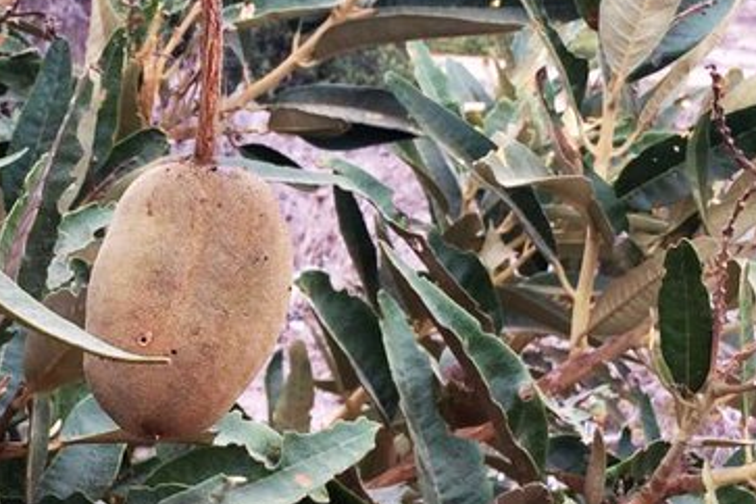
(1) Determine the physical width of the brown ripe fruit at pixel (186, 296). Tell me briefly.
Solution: Edge to edge, the brown ripe fruit at pixel (186, 296) spans 36 millimeters.
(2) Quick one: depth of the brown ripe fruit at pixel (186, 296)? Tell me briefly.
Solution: The distance from the camera to the brown ripe fruit at pixel (186, 296) is 409 millimeters.
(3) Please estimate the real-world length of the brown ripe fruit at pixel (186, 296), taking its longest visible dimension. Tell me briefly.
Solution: At its longest, the brown ripe fruit at pixel (186, 296) measures roughly 51 millimeters.
